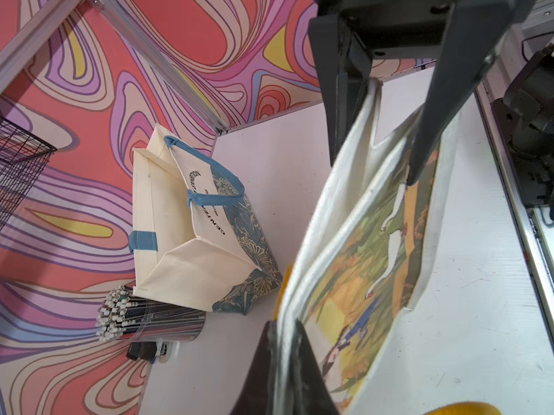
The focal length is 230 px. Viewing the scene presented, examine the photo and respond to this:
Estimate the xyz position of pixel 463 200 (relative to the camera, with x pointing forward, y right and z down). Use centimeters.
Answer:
(38.1, 31.1, -1.1)

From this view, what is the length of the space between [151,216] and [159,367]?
0.35 m

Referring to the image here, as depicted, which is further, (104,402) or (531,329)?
(104,402)

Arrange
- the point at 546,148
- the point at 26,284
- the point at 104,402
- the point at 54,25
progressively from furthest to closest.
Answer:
the point at 104,402 → the point at 54,25 → the point at 26,284 → the point at 546,148

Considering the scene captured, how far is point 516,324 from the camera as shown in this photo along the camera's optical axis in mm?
298

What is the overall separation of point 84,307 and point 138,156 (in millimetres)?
314

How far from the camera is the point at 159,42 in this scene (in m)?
0.63

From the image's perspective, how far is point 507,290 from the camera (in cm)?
31.4

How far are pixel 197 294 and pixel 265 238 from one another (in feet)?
0.67

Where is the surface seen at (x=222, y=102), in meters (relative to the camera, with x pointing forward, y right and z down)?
(0.784, -0.182, -0.331)

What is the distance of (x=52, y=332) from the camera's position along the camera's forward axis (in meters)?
0.45

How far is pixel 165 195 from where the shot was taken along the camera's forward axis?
1.615ft

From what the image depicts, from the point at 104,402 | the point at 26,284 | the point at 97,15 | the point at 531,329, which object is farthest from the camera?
the point at 97,15

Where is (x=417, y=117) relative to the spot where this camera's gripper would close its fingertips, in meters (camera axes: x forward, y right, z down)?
(0.026, 0.073, -0.094)

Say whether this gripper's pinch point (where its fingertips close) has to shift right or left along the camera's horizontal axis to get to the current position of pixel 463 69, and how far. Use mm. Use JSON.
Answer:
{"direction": "right", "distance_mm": 79}

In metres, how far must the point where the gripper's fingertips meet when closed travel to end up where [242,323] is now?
0.44

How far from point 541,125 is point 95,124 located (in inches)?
31.13

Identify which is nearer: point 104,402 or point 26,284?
point 26,284

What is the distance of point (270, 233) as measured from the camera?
0.54 metres

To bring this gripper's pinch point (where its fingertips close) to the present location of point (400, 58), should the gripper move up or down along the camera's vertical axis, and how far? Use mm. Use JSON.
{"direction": "up", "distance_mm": 141}

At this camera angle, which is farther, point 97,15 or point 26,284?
point 97,15

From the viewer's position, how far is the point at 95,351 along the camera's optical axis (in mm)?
501

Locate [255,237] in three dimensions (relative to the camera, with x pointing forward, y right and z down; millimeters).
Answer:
(532, -48, 63)

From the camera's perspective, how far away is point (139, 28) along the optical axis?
1.983 ft

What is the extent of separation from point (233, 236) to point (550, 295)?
1.532 ft

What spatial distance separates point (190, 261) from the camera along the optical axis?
1.092 ft

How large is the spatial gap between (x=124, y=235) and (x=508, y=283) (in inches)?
29.03
